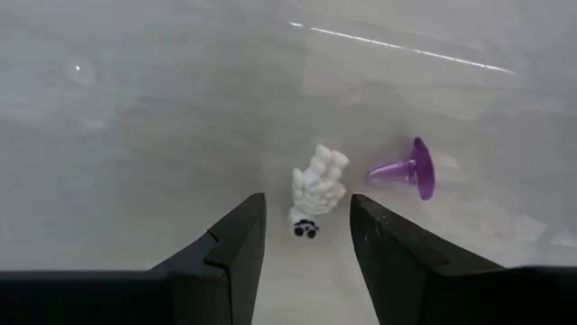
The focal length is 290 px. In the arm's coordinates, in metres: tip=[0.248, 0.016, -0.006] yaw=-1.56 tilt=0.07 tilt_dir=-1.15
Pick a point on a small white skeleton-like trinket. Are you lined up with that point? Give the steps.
Small white skeleton-like trinket: pixel (315, 187)
Where the gripper would land: (315, 211)
Gap right in the picture ≈ -0.002 m
Gap up in the picture ≈ 0.013 m
Picture right, in the arm's axes = (cos(yaw), sin(yaw)) = (cos(-1.56), sin(-1.56)) = (0.011, -1.000)
Picture up, in the arm's axes = (-sin(yaw), cos(yaw)) = (1.000, 0.011)
Move = gap right * picture right + gap up * picture up = -0.002 * (0.011, -1.000) + 0.013 * (1.000, 0.011) = (0.013, 0.002) m
Target = tip + move = (0.248, 0.016) + (0.013, 0.002) = (0.261, 0.018) m
Distance to move = sqrt(0.013^2 + 0.002^2) = 0.013 m
Lined up (within 0.02 m)? 0.013 < 0.02, so yes
